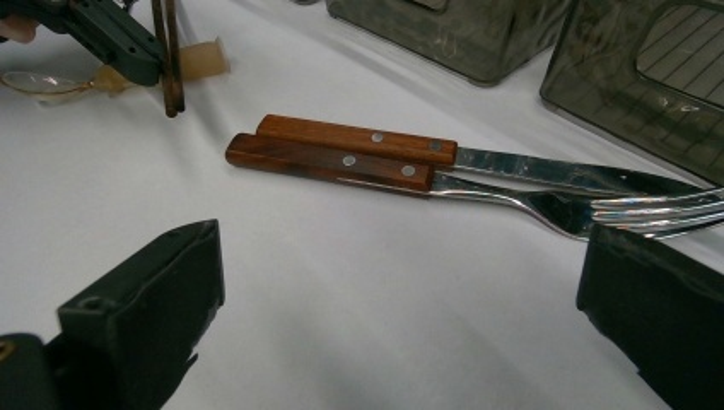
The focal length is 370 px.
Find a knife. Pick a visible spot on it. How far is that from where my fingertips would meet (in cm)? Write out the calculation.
Where the fingertips would meet: at (390, 233), depth ≈ 11.2 cm
Knife: at (359, 135), depth ≈ 17.2 cm
Forward = object depth - fingertip depth = 17.2 - 11.2 = 6.0 cm
Right of the fingertips ≈ -1.0 cm
Down from the fingertips ≈ -4.1 cm
Straight-line distance = sqrt(forward^2 + right^2 + down^2) = sqrt(6.0^2 + (-1.0)^2 + (-4.1)^2) = 7.3 cm
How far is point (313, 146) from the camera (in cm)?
17.2
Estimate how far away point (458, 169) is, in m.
0.164
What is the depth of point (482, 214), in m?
0.152
